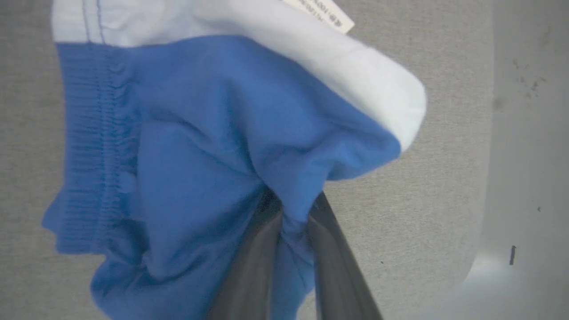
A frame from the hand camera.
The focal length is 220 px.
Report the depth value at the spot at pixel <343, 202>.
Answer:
Roughly 6.2 inches.
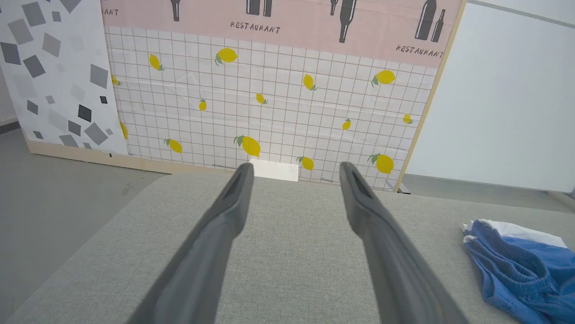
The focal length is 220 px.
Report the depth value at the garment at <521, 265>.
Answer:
Roughly 10.1 inches.
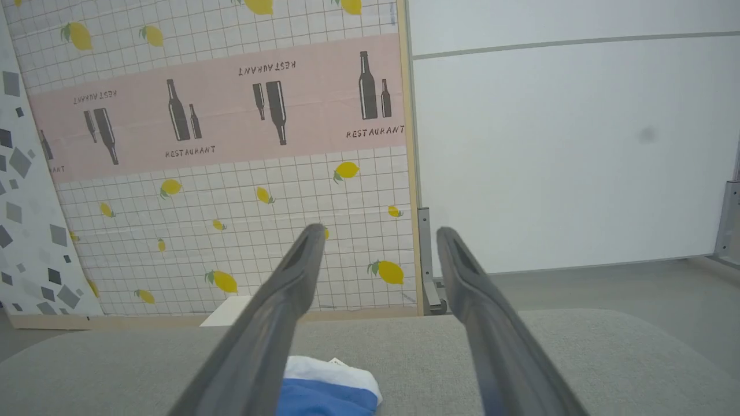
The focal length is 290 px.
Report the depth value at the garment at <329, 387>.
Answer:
Roughly 11.1 inches.
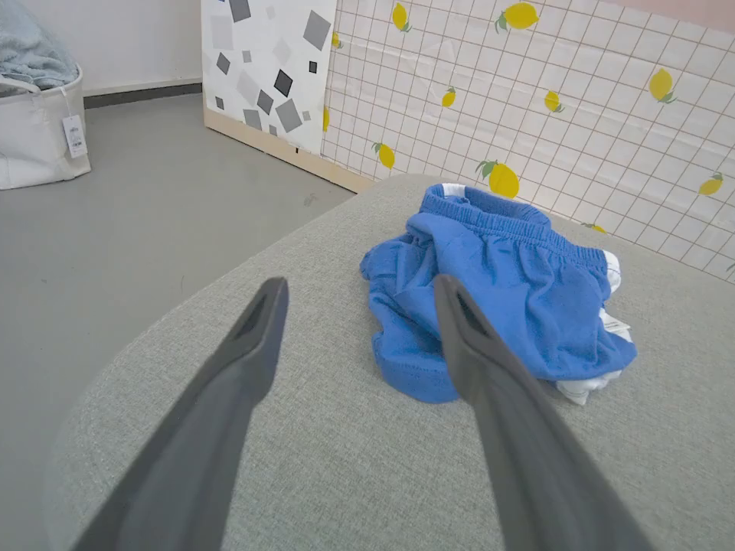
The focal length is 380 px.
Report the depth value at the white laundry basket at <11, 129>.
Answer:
Roughly 33.6 inches.
